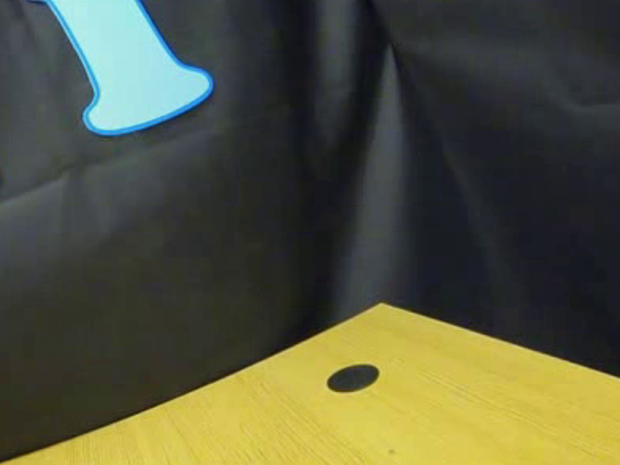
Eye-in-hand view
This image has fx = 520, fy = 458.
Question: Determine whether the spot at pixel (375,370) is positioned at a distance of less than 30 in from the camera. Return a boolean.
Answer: True

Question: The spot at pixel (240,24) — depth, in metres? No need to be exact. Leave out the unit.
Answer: 0.62

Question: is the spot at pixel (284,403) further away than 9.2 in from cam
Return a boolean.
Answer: True

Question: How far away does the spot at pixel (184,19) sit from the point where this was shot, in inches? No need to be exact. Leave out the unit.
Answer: 23

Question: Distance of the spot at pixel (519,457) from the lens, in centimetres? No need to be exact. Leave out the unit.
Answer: 30

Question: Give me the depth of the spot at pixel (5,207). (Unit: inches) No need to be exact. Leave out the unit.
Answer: 19

